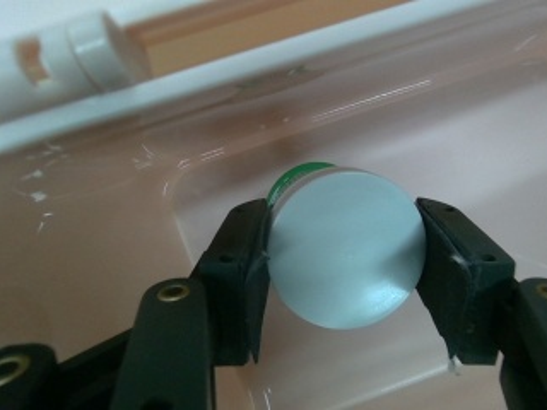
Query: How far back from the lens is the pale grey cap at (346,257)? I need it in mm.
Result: approximately 88 millimeters
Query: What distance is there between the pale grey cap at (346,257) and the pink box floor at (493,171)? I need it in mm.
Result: approximately 130 millimeters
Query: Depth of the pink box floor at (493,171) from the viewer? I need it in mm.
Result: approximately 176 millimeters
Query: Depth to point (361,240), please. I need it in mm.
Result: approximately 88 millimeters
